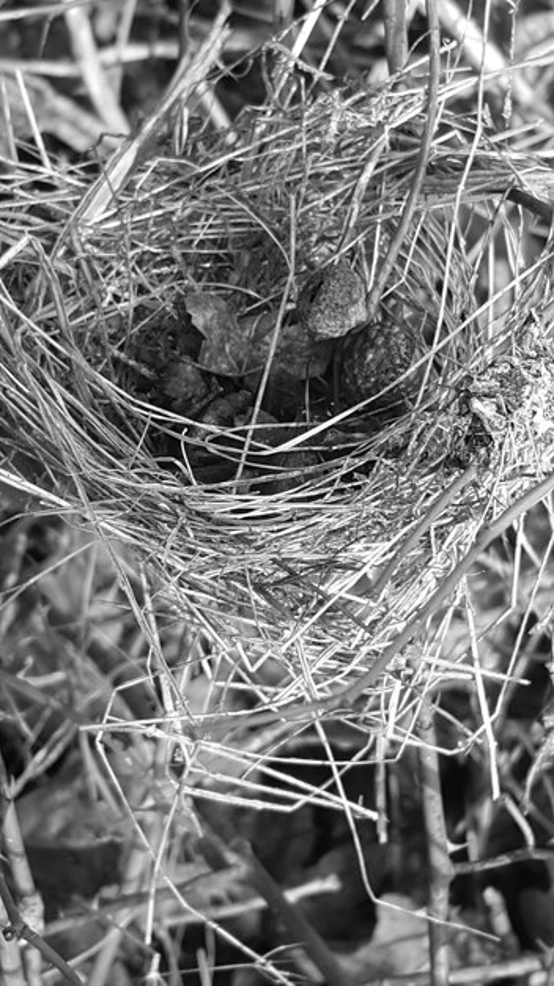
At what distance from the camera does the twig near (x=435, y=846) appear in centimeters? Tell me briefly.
Looks like 40.6cm.

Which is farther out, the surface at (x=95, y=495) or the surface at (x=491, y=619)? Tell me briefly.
Probably the surface at (x=491, y=619).

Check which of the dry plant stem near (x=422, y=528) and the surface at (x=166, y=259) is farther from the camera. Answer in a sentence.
The surface at (x=166, y=259) sits farther back.

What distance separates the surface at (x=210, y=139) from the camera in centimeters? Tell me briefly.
Approximately 38.8cm.

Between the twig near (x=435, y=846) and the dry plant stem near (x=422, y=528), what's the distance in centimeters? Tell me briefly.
10.7cm or so.

